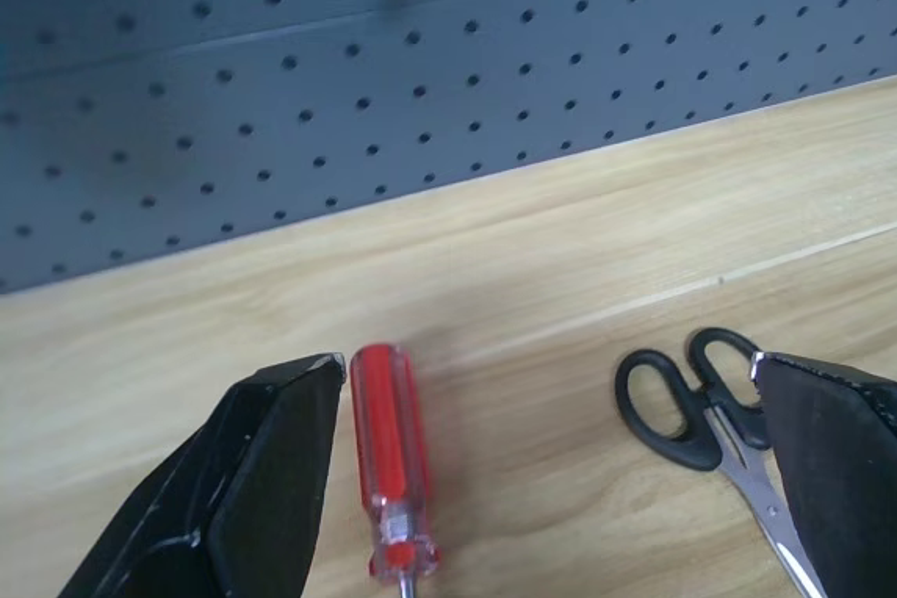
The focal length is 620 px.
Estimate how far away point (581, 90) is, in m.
0.287
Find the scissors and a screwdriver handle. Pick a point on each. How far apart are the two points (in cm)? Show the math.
Scissors: pixel (691, 406), depth ≈ 22.9 cm
Screwdriver handle: pixel (390, 459), depth ≈ 19.3 cm
Difference in the image plane ≈ 10.6 cm
Depth difference = 22.9 - 19.3 = 3.6 cm
Total distance = sqrt(difference in the image plane^2 + depth difference^2) = sqrt(10.6^2 + 3.6^2) = 11.2 cm
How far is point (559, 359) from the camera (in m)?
0.248
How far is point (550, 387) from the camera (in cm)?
24.0
